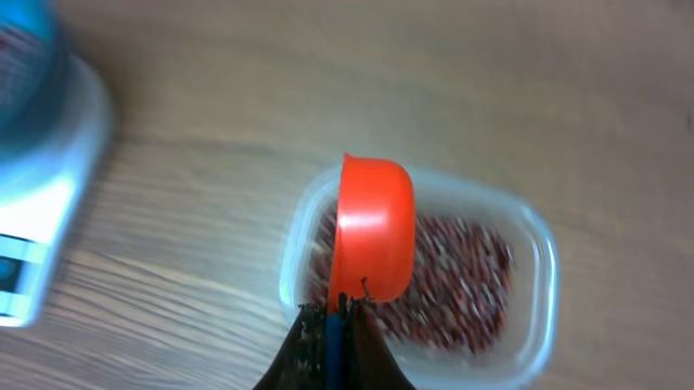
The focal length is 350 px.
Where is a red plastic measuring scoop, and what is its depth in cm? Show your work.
Location: (374, 234)
Endpoints: (369, 293), (383, 159)
Size in pixels = sqrt((383 - 369)^2 + (293 - 159)^2) = 135 px
Physical size ≈ 5.2 cm
Distance = focal length * physical size / size in pixels = 350 * 5.2 / 135 = 13.5 cm
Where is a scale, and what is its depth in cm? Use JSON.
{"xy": [47, 173], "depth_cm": 26.0}
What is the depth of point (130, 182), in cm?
29.1
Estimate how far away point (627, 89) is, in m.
0.318
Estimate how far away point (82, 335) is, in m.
0.261
